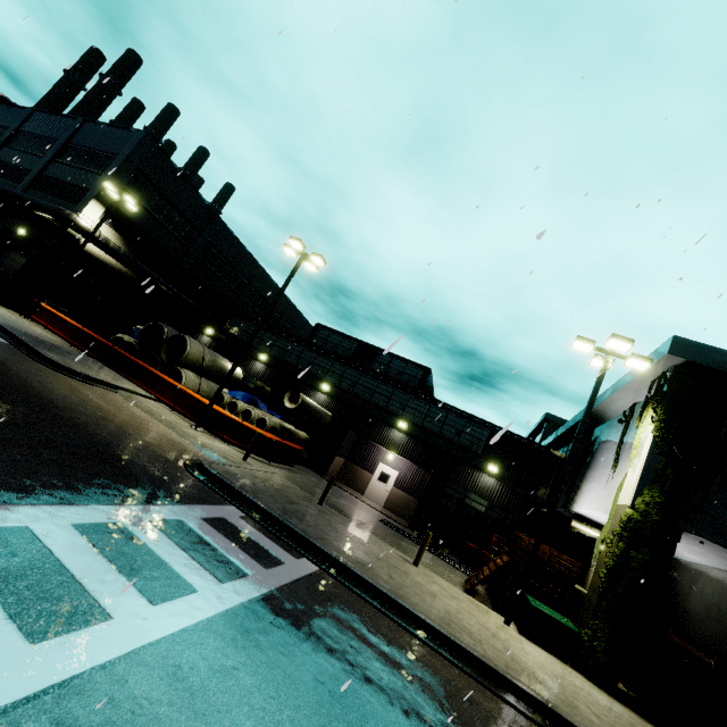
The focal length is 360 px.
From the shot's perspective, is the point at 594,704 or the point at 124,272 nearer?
the point at 594,704

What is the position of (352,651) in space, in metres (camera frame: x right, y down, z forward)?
(-0.17, 4.58, 5.79)

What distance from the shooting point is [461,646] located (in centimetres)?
757

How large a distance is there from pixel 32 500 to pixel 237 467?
773cm

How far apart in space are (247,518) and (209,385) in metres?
15.0

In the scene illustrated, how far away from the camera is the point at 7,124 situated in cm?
3266

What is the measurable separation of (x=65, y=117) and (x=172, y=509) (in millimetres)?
38911

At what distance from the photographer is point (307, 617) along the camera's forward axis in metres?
6.06

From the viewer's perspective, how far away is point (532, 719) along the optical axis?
6.61 m

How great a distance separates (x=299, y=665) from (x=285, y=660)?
0.21 m

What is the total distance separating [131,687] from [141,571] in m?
1.90

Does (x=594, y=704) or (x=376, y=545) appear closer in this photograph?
(x=594, y=704)

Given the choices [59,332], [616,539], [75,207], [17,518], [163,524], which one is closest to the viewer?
[17,518]

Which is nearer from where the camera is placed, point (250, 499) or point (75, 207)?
point (250, 499)

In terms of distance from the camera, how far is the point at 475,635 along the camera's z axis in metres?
8.70

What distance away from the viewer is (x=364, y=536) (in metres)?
12.6

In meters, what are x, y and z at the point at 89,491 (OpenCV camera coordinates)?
(-4.77, 2.22, 6.32)

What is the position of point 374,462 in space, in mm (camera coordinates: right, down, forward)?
(747, 6883, 25172)

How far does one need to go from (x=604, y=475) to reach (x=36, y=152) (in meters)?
45.5

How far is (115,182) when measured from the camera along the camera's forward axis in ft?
83.2

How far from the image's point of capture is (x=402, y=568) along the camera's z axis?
11.2 metres

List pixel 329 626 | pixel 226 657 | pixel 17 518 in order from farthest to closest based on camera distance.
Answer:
1. pixel 329 626
2. pixel 17 518
3. pixel 226 657

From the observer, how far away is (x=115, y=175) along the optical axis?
25.2 meters
